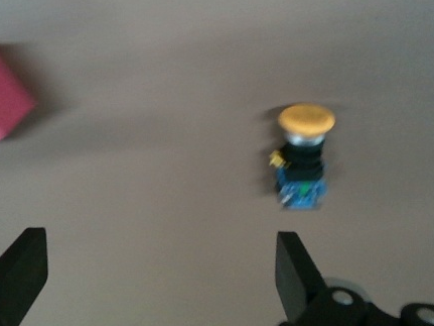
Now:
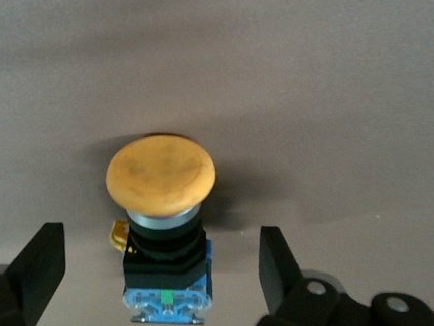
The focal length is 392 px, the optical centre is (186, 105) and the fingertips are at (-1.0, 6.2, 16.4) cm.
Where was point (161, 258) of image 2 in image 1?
[303, 164]
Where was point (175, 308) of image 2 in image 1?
[306, 198]
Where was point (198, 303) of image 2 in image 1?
[319, 193]
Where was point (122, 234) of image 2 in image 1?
[275, 157]
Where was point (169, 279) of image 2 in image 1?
[306, 177]
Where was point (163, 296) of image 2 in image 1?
[301, 190]
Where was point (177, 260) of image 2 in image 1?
[311, 166]
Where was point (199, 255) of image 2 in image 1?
[321, 165]
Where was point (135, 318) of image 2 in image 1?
[284, 205]
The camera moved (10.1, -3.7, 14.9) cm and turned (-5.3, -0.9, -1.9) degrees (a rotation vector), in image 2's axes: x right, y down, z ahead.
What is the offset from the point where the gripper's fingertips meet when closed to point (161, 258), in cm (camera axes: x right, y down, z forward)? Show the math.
Match in image 1: (303, 164)
Lens distortion: small
With the camera's turn undone = (303, 164) rotated by (5.3, 0.9, 1.9) degrees = (307, 131)
Disparity in x = 307 − 161 = 146 px
Pixels from centre = 307 − 186 = 121 px
Depth = (focal length × move right − pixels from centre × move ahead) / disparity = (392 × 10.1 − 121 × 14.9) / 146 = (3959.2 − 1802.9) / 146 = 2156.3 / 146 = 14.8 cm
Right of the camera = (x − centre x) × depth / focal length = (161 − 186) × 14.8 / 392 = -0.9 cm
Down from the camera = (y − centre y) × depth / focal length = (258 − 105) × 14.8 / 392 = 5.8 cm
From the fingertips = (right, down, depth) − fingertips = (-0.9, 5.8, 14.8) − (-1.0, 6.2, 16.4) = (0.1, -0.4, -1.6) cm
Is that point where the fingertips would close? yes
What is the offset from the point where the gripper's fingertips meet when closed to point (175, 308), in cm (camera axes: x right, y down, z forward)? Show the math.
Match in image 1: (306, 198)
Lens distortion: small
With the camera's turn undone = (306, 198) rotated by (5.3, 0.9, 1.9) degrees = (308, 165)
Disparity in y = 165 − 308 = -143 px
Pixels from centre = 165 − 105 = 60 px
Depth = (focal length × move down − pixels from centre × move ahead) / disparity = (392 × (-3.7) − 60 × 14.9) / (-143) = (-1450.4 − 894) / (-143) = -2344.4 / (-143) = 16.4 cm
Right of the camera = (x − centre x) × depth / focal length = (175 − 186) × 16.4 / 392 = -0.5 cm
Down from the camera = (y − centre y) × depth / focal length = (308 − 105) × 16.4 / 392 = 8.5 cm
From the fingertips = (right, down, depth) − fingertips = (-0.5, 8.5, 16.4) − (-1.0, 6.2, 16.4) = (0.5, 2.3, 0.0) cm
Is that point where the fingertips would close? no
